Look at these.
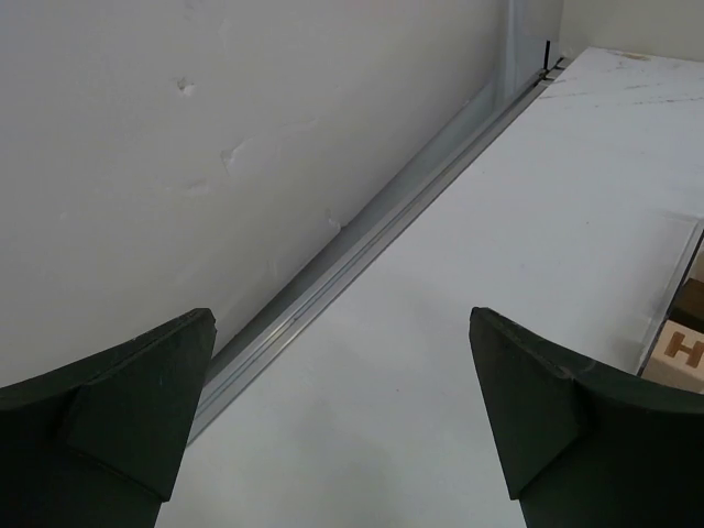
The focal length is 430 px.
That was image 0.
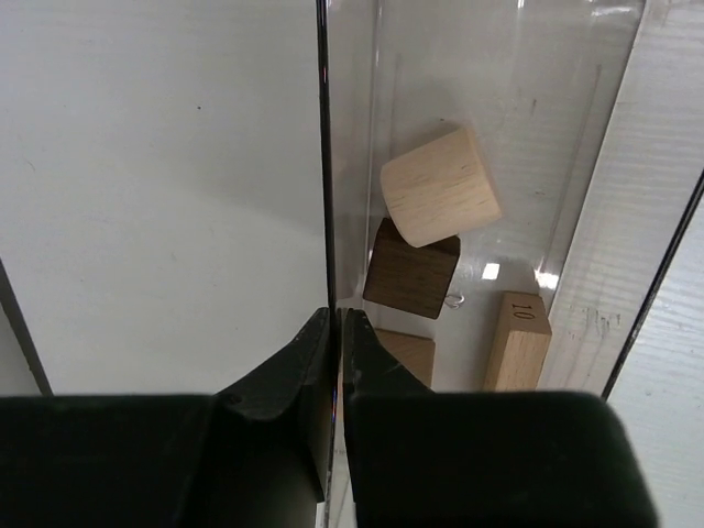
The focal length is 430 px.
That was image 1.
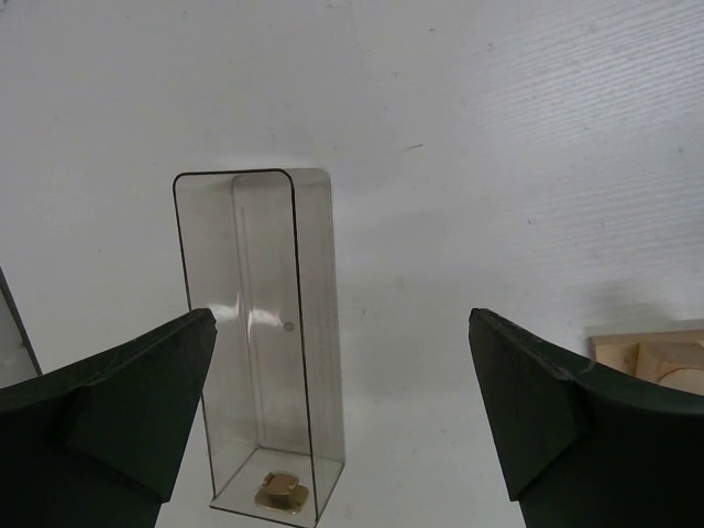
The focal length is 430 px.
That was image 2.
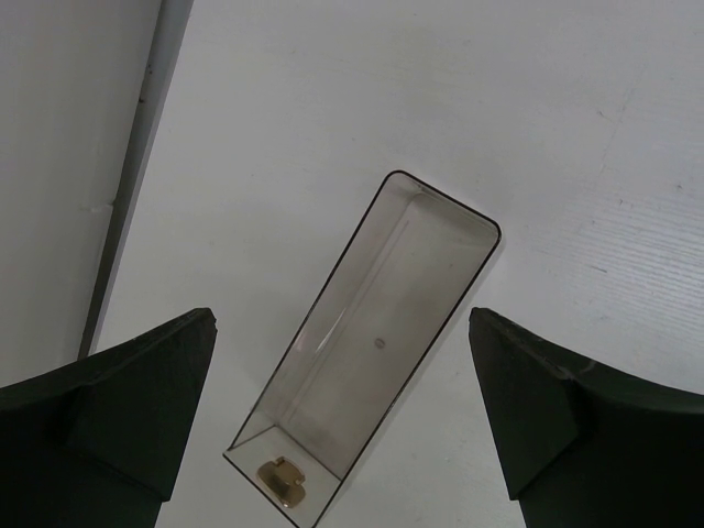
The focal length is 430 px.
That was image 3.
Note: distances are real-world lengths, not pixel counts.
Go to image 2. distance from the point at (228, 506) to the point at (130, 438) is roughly 0.23 m
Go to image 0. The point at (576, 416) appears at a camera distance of 0.08 m.
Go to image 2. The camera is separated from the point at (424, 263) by 0.28 m.
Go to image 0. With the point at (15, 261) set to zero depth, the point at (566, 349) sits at -0.15 m.
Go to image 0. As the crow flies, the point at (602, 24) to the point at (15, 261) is 0.61 m.
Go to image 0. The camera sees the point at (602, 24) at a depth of 0.49 m.
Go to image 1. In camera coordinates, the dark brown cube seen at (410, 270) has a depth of 0.15 m.
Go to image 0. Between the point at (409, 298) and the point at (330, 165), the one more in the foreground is the point at (409, 298).
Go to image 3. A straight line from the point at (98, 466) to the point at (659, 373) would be 0.29 m long.
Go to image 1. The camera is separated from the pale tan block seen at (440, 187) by 0.13 m.
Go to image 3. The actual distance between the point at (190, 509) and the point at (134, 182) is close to 0.36 m.
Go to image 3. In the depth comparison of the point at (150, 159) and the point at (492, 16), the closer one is the point at (492, 16).
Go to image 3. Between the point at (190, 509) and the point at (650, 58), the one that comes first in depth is the point at (650, 58).
